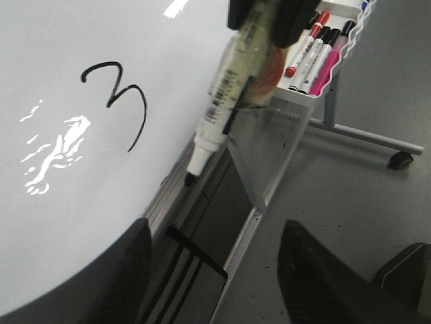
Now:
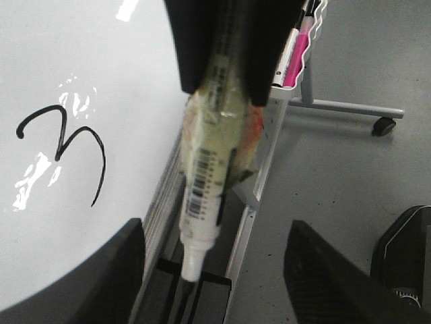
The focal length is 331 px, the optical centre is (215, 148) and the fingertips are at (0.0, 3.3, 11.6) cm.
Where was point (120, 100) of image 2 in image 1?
[167, 70]
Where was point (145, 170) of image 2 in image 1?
[176, 133]
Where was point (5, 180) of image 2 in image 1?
[63, 113]
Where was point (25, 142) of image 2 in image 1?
[85, 86]
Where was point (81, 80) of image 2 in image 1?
[140, 46]
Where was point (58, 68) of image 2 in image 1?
[123, 33]
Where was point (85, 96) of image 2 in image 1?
[140, 59]
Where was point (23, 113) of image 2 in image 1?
[89, 63]
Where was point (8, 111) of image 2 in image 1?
[78, 58]
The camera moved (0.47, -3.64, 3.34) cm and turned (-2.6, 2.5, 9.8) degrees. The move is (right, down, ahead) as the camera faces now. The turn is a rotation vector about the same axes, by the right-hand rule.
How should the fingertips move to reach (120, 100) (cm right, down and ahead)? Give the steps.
Same point in image 1: (167, 70)
Lens distortion: small
Corrected for the turn = (167, 70) rotated by (2.6, -2.5, -9.8) degrees = (137, 64)
Shift in y = 64 - 100 = -36 px
Pixels from centre = 64 - 148 = -84 px
Depth = (focal length * move down - pixels from centre * move ahead) / shift = (331 * (-3.64) - (-84) * 3.34) / (-36) = (-1204.84 - (-280.56)) / (-36) = -924.28 / (-36) = 25.7 cm
Right of the camera = (x - centre x) * depth / focal length = (120 - 215) * 25.7 / 331 = -7.4 cm
Down from the camera = (y - centre y) * depth / focal length = (100 - 148) * 25.7 / 331 = -3.7 cm
From the fingertips = (right, down, depth) - fingertips = (-7.4, -3.7, 25.7) - (0.0, 3.3, 11.6) = (-7.4, -7.0, 14.1) cm
Is that point where the fingertips would close? no
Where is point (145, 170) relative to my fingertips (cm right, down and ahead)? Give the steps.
Same point in image 1: (176, 133)
Lens distortion: small
Corrected for the turn = (176, 133) rotated by (2.6, -2.5, -9.8) degrees = (158, 126)
Shift in y = 126 - 170 = -44 px
Pixels from centre = 126 - 148 = -22 px
Depth = (focal length * move down - pixels from centre * move ahead) / shift = (331 * (-3.64) - (-22) * 3.34) / (-44) = (-1204.84 - (-73.48)) / (-44) = -1131.36 / (-44) = 25.7 cm
Right of the camera = (x - centre x) * depth / focal length = (145 - 215) * 25.7 / 331 = -5.4 cm
Down from the camera = (y - centre y) * depth / focal length = (170 - 148) * 25.7 / 331 = 1.7 cm
From the fingertips = (right, down, depth) - fingertips = (-5.4, 1.7, 25.7) - (0.0, 3.3, 11.6) = (-5.4, -1.6, 14.1) cm
Is that point where the fingertips would close? no
